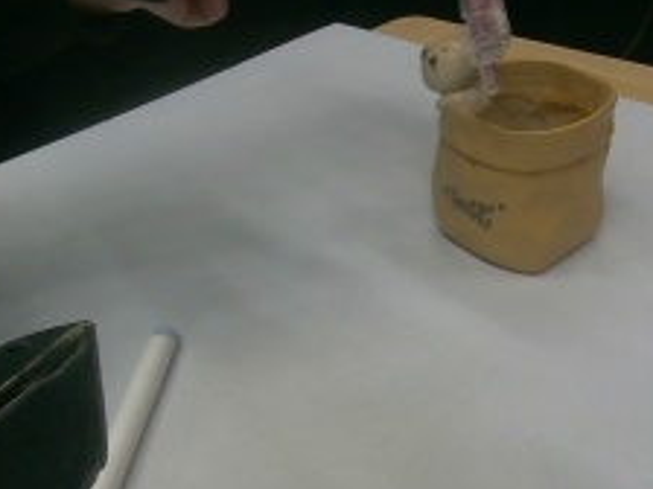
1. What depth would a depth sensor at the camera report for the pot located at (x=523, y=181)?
27.3 centimetres
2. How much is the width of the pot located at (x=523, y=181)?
7.5 centimetres
